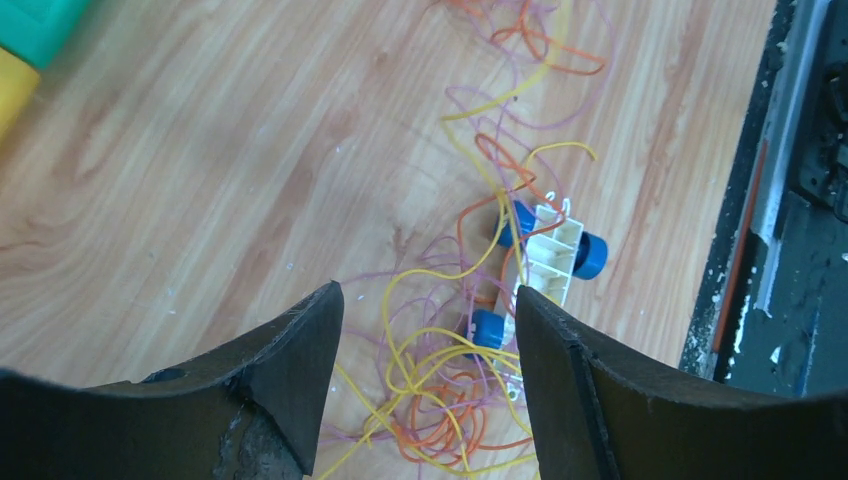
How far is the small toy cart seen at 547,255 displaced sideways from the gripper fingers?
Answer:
Looks like 2.6 inches right.
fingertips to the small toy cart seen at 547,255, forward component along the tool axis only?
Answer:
Something like 2.7 inches.
